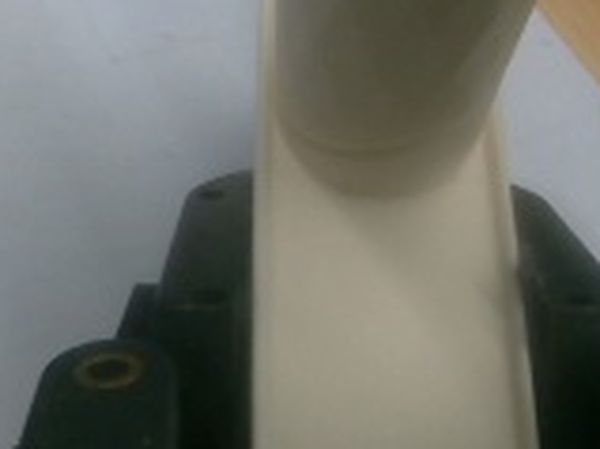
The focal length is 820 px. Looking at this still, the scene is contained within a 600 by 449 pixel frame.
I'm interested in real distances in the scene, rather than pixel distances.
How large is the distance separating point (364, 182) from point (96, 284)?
0.094 m

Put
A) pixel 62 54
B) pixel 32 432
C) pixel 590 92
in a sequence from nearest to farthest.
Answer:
pixel 32 432, pixel 62 54, pixel 590 92

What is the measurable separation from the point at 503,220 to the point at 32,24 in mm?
145

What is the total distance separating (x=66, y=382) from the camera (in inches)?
2.79

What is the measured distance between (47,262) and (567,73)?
180 millimetres

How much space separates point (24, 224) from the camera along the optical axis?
17.1 cm

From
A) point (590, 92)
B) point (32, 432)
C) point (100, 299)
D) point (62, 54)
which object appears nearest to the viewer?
point (32, 432)

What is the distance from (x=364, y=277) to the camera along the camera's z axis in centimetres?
8.7

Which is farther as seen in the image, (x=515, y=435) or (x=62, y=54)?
(x=62, y=54)

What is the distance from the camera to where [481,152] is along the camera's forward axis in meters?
0.097

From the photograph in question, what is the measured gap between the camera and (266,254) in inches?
3.50

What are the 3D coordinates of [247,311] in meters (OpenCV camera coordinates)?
(-0.005, 0.009, 0.084)

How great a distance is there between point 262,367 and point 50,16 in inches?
5.80

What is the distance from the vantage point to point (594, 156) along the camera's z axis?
251mm

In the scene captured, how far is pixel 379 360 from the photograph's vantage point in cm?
8.2

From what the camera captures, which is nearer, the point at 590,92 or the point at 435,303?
the point at 435,303

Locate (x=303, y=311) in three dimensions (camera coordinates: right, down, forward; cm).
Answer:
(0.0, 0.9, 8.5)

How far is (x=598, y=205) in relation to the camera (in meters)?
0.241

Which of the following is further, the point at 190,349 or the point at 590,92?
the point at 590,92

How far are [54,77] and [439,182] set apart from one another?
12.7 centimetres

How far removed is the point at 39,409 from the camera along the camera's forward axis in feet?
0.221

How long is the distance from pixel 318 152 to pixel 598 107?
196 mm

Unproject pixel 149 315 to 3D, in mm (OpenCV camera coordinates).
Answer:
(-16, 9, 85)
